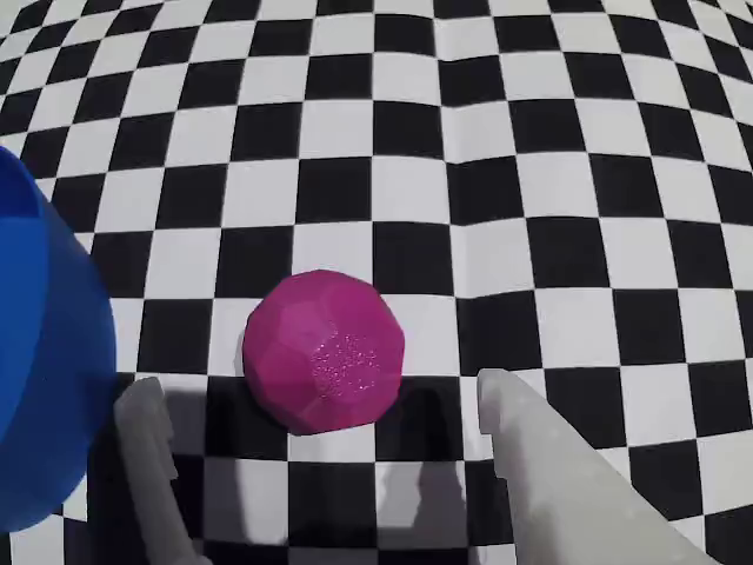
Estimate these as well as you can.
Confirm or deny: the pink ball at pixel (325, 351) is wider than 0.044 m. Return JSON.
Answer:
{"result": false}
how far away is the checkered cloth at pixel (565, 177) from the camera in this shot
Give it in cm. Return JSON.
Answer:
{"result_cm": 16.9}
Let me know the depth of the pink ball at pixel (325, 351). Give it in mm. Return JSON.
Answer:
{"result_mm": 117}
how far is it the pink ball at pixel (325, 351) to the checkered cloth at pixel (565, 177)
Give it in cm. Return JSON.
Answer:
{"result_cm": 8.6}
